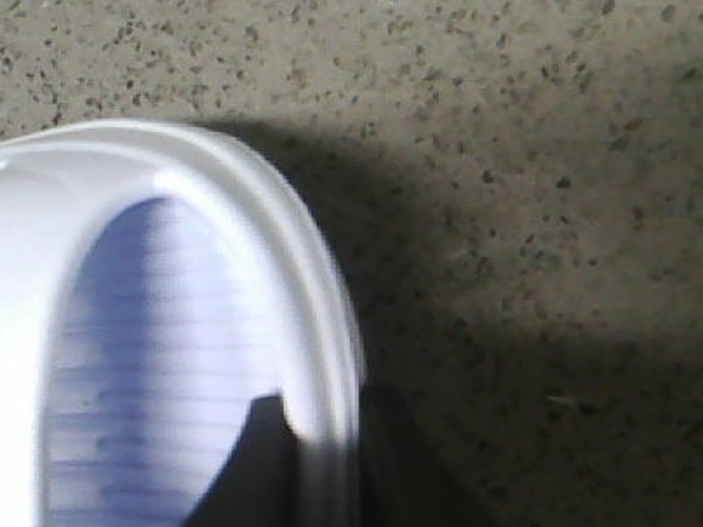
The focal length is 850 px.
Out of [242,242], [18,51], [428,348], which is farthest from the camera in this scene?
[18,51]

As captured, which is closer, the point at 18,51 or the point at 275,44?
the point at 275,44

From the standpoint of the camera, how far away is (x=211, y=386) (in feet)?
0.477

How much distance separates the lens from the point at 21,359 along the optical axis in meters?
0.140

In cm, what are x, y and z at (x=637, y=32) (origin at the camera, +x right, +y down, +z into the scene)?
(5.3, -4.3, 15.8)

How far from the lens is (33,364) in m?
0.139

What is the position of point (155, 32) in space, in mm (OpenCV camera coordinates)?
(-45, -53, 194)

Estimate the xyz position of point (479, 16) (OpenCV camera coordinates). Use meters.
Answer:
(0.025, -0.049, 0.168)

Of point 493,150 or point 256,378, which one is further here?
point 493,150

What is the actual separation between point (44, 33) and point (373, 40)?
85 mm

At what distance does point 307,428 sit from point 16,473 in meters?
0.060

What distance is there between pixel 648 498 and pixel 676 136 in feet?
0.206

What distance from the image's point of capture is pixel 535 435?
0.155 meters

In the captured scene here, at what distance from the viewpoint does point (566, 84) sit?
0.528 ft

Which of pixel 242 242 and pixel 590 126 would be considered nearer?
pixel 242 242

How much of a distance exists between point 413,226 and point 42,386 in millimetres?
74

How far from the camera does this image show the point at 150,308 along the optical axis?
5.82 inches

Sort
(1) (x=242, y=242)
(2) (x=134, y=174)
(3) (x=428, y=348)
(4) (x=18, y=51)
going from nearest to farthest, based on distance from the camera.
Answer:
1. (1) (x=242, y=242)
2. (2) (x=134, y=174)
3. (3) (x=428, y=348)
4. (4) (x=18, y=51)

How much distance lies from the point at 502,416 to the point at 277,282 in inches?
2.43

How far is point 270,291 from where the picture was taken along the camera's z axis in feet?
0.376

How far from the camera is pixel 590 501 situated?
0.151 metres

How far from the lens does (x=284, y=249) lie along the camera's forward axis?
120mm

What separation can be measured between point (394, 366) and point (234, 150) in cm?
5.3
